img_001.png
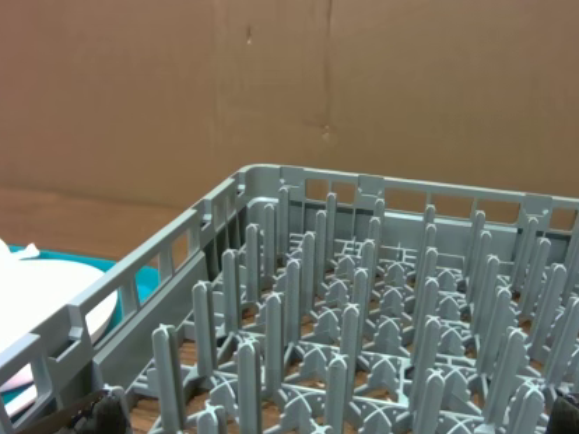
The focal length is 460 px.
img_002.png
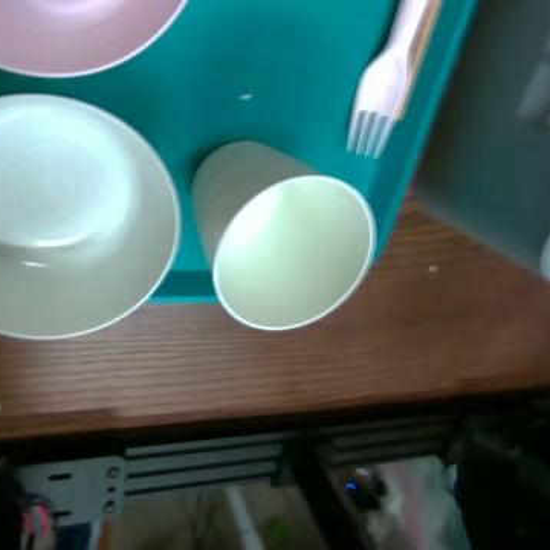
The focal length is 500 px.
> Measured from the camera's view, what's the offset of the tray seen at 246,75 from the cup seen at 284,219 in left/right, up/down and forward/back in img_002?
left: 2.2 cm, up: 7.1 cm, back: 2.4 cm
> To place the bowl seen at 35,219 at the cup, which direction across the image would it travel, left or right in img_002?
right
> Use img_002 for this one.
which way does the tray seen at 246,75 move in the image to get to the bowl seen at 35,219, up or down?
down
